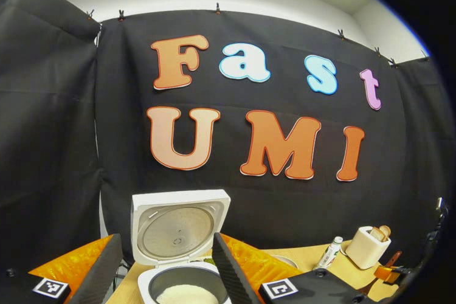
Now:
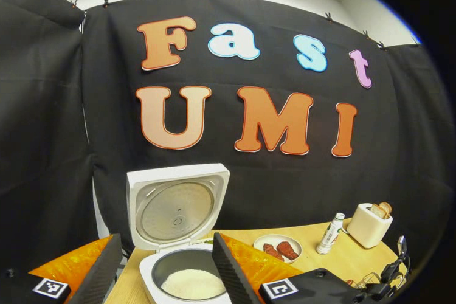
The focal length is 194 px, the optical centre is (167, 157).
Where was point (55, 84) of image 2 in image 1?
[69, 98]
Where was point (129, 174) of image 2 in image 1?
[134, 197]
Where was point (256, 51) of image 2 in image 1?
[267, 74]
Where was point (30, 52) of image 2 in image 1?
[45, 65]
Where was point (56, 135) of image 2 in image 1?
[67, 148]
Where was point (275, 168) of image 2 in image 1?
[278, 192]
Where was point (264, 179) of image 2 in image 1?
[267, 201]
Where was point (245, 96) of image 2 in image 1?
[253, 121]
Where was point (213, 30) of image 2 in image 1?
[225, 50]
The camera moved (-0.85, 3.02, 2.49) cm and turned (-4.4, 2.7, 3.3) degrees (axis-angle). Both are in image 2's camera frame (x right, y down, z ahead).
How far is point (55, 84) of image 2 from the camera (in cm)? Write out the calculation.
In image 1: (69, 98)
Lens distortion: too large to triangulate
Depth by eye ≈ 68.0 cm
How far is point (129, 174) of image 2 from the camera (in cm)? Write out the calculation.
In image 1: (134, 197)
Lens distortion: too large to triangulate
Depth by eye ≈ 37.8 cm
